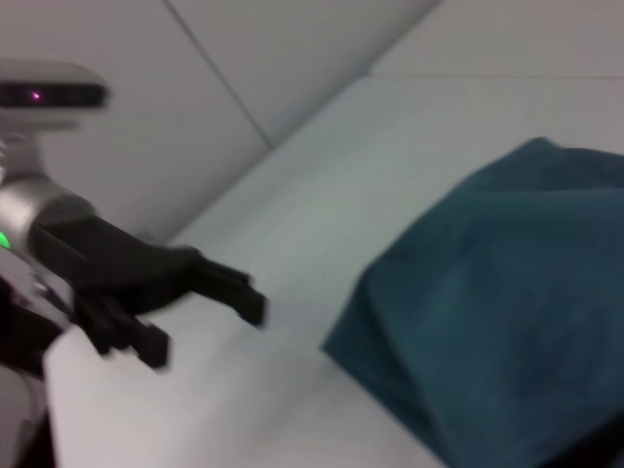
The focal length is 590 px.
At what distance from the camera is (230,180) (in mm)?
872

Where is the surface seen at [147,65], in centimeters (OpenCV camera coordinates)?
(-22.0, -22.0, 76.7)

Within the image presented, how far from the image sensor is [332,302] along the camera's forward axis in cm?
48.9

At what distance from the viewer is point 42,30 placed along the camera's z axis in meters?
0.697

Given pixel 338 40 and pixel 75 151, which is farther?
pixel 338 40

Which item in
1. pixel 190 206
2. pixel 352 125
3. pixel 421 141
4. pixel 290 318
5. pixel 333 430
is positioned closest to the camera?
pixel 333 430

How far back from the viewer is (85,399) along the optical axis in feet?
1.988

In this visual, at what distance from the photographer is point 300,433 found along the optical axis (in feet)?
1.315

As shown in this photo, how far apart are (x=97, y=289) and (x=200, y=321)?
0.249 m

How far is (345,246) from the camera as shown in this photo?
54.0 centimetres

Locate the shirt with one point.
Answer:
(508, 282)

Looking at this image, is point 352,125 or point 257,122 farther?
point 257,122

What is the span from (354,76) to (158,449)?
1.939ft

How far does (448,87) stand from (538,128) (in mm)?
175

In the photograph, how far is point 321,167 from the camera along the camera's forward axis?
2.286 feet

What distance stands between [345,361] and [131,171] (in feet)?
1.690

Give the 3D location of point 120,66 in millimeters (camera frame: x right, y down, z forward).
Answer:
(-250, -214, 752)

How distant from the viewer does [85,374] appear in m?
0.645
